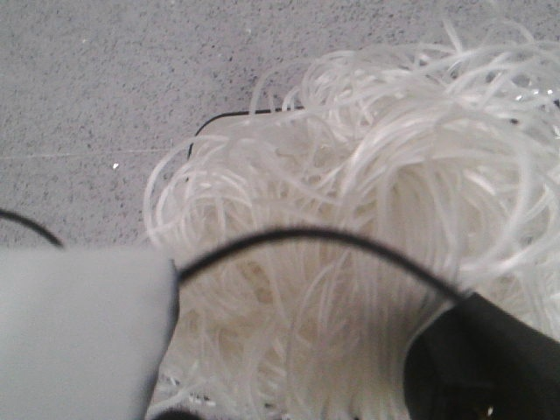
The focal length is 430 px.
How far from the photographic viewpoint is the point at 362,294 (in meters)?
0.112

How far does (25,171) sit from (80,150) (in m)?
0.048

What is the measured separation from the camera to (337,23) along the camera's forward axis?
25.8 centimetres

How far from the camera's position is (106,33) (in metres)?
0.321

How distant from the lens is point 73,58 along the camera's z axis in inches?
12.85

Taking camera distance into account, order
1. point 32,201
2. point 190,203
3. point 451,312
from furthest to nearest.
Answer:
point 32,201
point 190,203
point 451,312

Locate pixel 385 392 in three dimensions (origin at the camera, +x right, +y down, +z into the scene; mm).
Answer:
(26, 50, 107)

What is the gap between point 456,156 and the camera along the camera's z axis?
121 millimetres

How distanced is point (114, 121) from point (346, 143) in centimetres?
21.0

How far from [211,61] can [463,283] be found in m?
0.222

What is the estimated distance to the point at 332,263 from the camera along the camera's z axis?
0.388 feet

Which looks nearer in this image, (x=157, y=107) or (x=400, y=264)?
(x=400, y=264)

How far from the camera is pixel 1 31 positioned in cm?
36.5

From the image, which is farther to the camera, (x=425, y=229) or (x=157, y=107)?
(x=157, y=107)

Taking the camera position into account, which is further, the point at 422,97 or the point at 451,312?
the point at 422,97

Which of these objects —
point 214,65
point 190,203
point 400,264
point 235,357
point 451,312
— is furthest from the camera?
point 214,65

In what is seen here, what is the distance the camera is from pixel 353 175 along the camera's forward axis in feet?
0.406

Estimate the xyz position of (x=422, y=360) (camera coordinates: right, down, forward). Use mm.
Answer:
(27, 32, 82)

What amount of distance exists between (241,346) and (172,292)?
0.029 meters

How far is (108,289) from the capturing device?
11.7 cm

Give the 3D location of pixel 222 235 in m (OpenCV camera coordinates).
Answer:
(-0.019, 0.015, 0.141)

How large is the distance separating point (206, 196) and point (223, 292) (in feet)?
0.116

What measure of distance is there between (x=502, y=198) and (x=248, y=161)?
0.262 ft
